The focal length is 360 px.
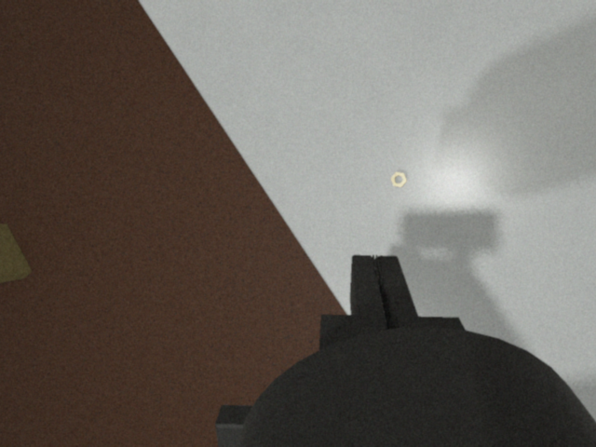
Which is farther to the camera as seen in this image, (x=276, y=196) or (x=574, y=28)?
(x=276, y=196)

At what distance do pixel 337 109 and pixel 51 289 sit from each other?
187.5 cm

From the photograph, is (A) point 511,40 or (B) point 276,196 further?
(B) point 276,196

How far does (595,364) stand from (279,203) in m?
0.245

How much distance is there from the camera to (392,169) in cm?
25.7

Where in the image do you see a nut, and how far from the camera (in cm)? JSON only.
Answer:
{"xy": [399, 174], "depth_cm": 25.0}

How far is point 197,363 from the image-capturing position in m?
1.425

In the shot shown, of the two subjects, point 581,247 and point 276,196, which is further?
point 276,196

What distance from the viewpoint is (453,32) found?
0.235m

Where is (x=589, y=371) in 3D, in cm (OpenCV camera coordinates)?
(18.7, 9.5, 21.4)

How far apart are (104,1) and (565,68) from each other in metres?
1.774

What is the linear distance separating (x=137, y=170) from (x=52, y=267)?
0.650 meters

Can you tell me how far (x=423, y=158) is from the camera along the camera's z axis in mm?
248

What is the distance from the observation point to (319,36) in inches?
10.76

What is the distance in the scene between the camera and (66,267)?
1677mm

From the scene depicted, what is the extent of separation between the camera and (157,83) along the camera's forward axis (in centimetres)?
142.3

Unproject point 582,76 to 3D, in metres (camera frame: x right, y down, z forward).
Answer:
(0.177, -0.091, 0.207)

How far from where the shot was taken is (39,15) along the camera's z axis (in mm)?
1651
